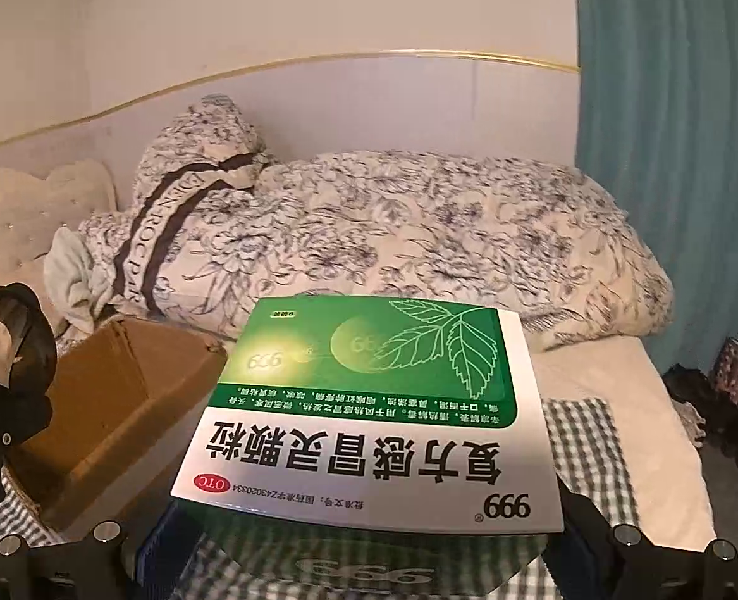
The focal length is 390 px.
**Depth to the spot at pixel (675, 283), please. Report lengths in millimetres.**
1145 mm

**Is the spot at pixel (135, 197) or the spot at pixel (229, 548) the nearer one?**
the spot at pixel (229, 548)

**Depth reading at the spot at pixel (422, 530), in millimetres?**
69 mm

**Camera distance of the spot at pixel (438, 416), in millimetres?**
92 mm

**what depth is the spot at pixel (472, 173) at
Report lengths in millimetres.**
801 mm

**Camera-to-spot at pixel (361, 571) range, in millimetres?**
90 mm

